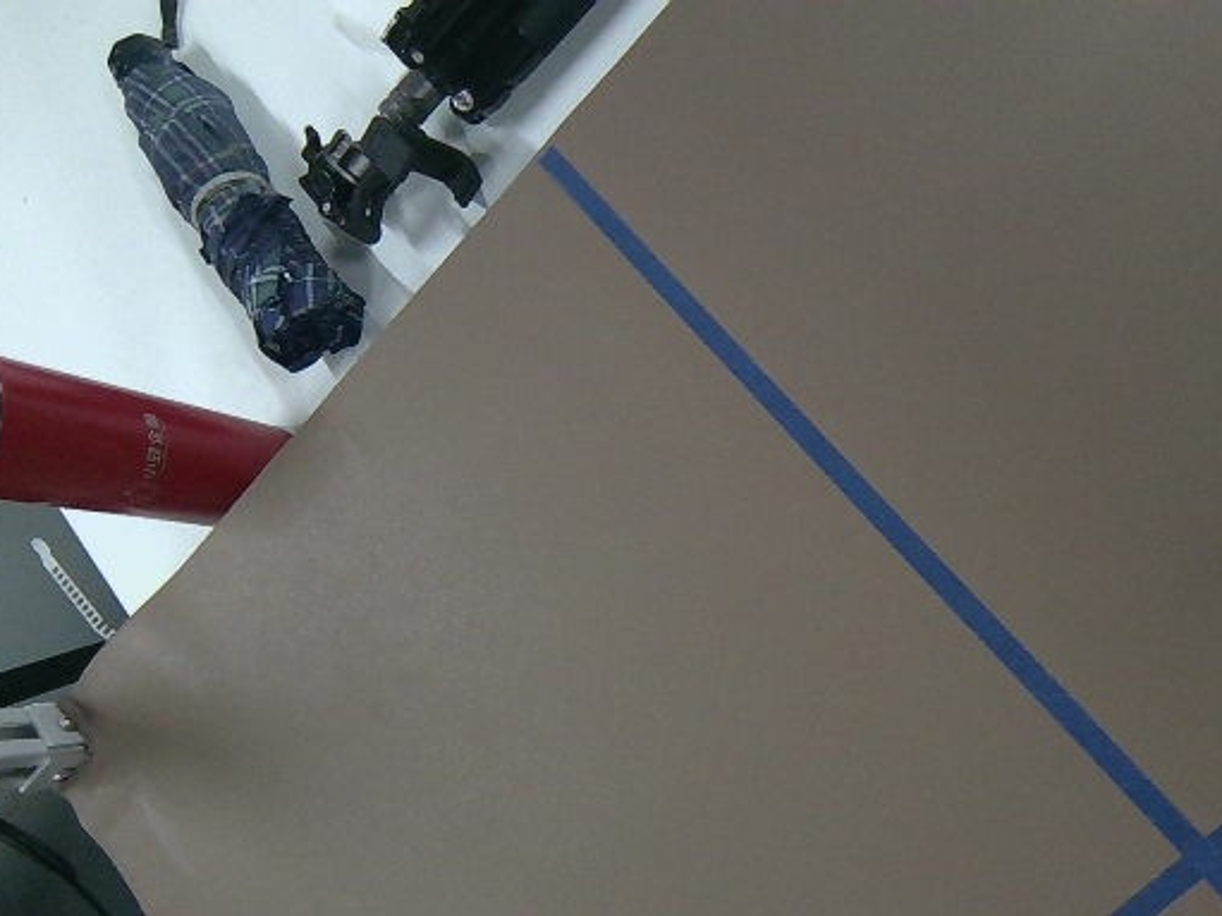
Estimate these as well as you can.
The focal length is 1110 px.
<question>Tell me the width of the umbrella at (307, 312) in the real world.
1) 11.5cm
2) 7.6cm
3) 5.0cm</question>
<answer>3</answer>
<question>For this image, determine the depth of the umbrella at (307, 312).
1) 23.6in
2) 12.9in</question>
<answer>1</answer>
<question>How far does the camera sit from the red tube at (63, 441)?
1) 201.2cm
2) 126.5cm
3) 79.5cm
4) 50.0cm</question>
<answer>4</answer>
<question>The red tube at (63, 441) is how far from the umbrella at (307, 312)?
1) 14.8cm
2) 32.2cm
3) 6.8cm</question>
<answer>1</answer>
